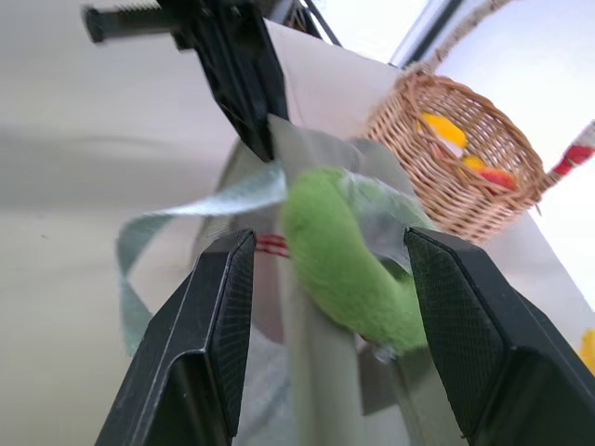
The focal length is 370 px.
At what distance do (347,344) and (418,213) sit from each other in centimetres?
5.2

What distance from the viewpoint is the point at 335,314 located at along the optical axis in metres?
0.108

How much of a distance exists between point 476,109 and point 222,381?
503mm

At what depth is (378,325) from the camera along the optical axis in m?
0.109

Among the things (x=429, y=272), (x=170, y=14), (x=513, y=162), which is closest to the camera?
(x=429, y=272)

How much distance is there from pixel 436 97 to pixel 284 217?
44.5cm

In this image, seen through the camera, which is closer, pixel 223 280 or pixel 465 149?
pixel 223 280

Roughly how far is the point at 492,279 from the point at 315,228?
51mm

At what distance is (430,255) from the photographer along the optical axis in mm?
86

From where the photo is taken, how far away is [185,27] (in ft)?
0.560

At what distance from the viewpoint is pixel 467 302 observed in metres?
0.067

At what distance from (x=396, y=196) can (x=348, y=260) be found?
34 mm

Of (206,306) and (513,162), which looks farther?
(513,162)

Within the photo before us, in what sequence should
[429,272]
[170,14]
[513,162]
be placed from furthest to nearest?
[513,162] → [170,14] → [429,272]

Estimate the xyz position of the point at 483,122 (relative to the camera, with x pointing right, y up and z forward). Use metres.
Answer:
(0.243, 0.128, 0.464)

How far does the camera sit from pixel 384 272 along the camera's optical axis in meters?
0.111

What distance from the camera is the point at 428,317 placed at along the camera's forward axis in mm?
87

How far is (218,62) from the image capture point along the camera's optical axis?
0.551ft

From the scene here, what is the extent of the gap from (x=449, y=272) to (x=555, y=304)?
486mm

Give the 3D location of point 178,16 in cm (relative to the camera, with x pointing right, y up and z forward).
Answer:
(-5.3, 9.5, 16.8)

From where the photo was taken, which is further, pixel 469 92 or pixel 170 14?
pixel 469 92

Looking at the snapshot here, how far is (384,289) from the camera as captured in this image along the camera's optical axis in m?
0.109

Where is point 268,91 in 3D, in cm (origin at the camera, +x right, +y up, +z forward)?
(-1.2, 6.4, 17.9)
